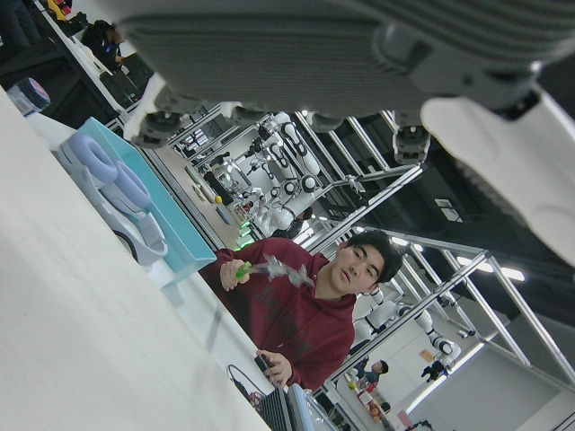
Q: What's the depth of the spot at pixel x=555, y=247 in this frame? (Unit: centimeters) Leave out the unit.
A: 9.1
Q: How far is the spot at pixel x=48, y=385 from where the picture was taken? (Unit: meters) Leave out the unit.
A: 0.256
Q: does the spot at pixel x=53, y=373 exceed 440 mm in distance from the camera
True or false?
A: false
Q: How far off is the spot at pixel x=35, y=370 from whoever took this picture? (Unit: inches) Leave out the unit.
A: 10.1
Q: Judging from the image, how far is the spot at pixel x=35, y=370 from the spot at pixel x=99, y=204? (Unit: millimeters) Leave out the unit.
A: 460
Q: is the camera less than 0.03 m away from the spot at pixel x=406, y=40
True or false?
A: false
